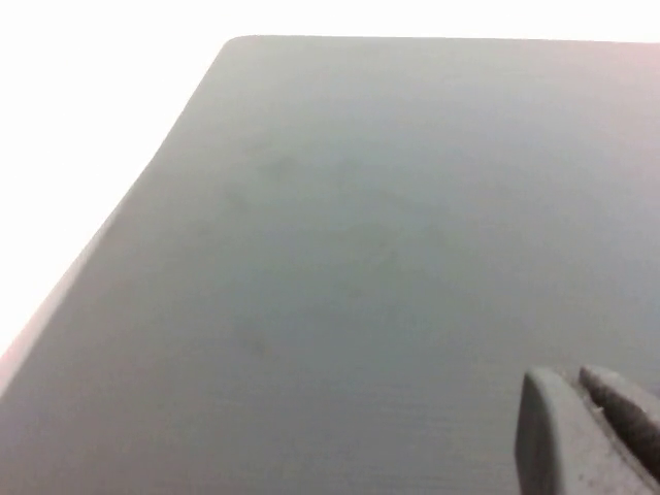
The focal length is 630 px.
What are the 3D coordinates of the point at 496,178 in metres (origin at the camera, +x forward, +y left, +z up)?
(0.376, -0.098, 0.045)

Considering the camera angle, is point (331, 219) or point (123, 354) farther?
point (331, 219)

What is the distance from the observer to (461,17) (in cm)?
59.0

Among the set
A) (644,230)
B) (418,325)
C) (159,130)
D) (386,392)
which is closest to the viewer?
(386,392)

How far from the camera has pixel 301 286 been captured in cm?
29.5

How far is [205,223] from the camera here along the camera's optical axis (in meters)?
0.34

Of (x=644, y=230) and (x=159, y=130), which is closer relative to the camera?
(x=644, y=230)

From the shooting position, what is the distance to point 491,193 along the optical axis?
14.27 inches

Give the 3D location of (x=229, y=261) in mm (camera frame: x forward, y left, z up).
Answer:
(311, 51, -4)

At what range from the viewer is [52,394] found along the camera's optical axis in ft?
0.80

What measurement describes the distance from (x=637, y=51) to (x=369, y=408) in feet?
1.56

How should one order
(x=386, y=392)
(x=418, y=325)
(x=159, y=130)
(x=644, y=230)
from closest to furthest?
(x=386, y=392), (x=418, y=325), (x=644, y=230), (x=159, y=130)

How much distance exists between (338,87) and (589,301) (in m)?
0.28

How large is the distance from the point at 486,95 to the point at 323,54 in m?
0.16

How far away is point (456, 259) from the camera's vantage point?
0.31 m

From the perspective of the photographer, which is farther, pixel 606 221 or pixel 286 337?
pixel 606 221

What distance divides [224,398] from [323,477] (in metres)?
0.05

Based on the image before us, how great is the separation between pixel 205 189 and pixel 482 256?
0.16 metres

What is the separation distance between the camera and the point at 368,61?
0.55m

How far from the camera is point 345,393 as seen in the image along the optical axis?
0.792 ft

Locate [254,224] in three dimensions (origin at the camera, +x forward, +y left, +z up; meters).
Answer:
(0.338, 0.042, 0.016)

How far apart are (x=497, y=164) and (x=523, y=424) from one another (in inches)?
11.73

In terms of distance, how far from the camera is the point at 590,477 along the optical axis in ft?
0.26
